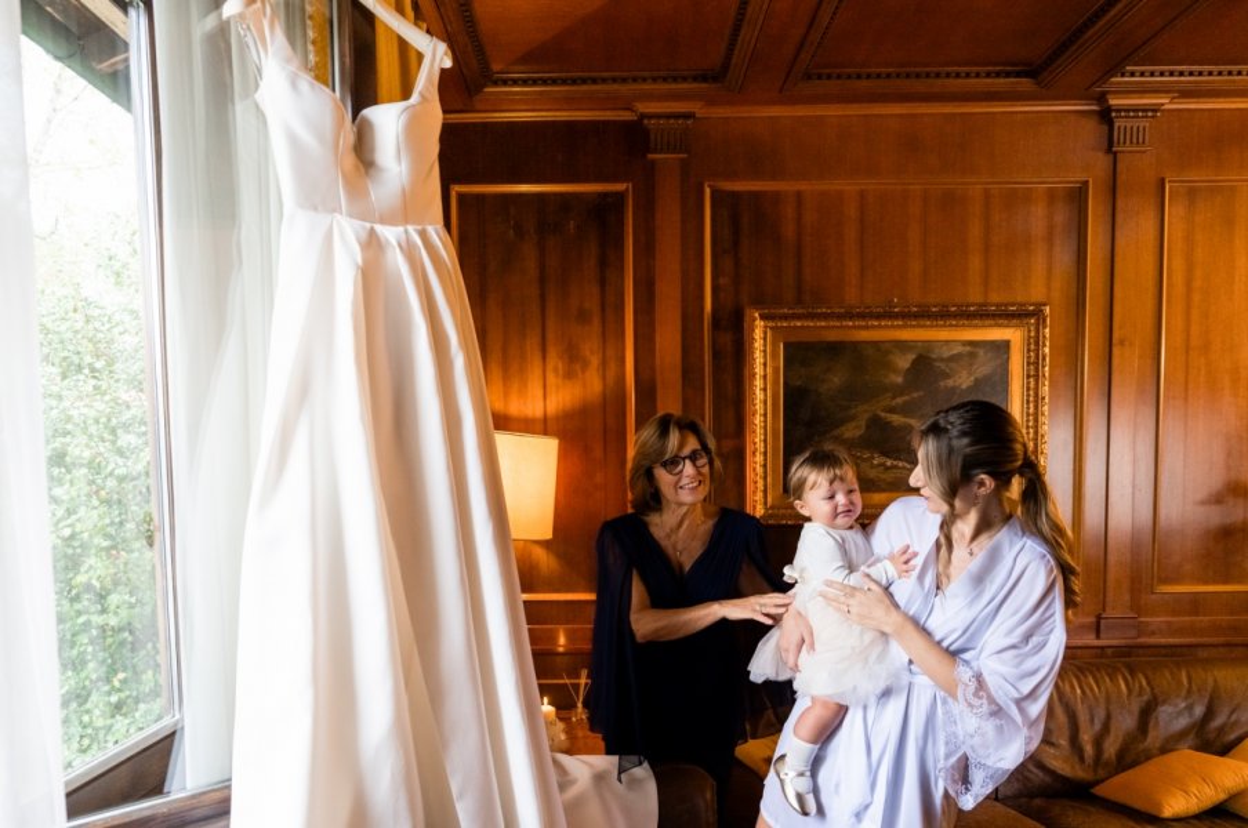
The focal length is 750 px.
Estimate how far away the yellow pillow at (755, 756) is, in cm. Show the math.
Opposite edges: (763, 737), (763, 779)
Real size ~ 15.5 cm
Size in pixels = 779 - 737 = 42 px
Distance from the camera = focal length * real size / size in pixels = 750 * 15.5 / 42 = 276.8 cm
